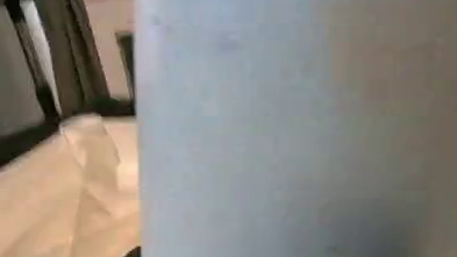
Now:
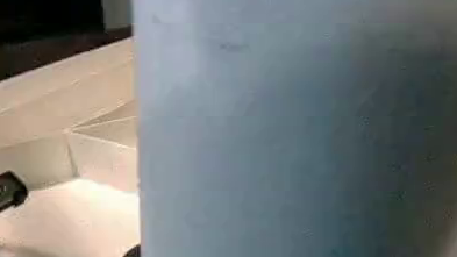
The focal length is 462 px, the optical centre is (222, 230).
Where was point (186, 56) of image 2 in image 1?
moved
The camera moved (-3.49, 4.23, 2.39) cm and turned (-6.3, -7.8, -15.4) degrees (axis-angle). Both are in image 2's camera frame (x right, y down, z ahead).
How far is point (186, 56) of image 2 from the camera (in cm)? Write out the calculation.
In image 1: it moved, so can't triangulate
Estimated depth ≈ 4.6 cm
